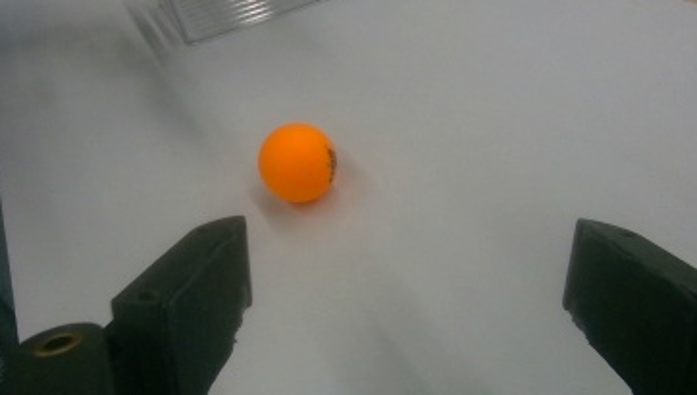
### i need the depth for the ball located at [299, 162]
About 203 millimetres from the camera.

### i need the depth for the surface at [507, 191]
About 227 millimetres from the camera.

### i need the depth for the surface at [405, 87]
About 291 millimetres from the camera.

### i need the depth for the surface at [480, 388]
About 163 millimetres from the camera.

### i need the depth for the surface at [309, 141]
About 206 millimetres from the camera.

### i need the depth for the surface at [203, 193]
About 241 millimetres from the camera.

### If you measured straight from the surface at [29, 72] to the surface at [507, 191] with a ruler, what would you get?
I get 358 millimetres.

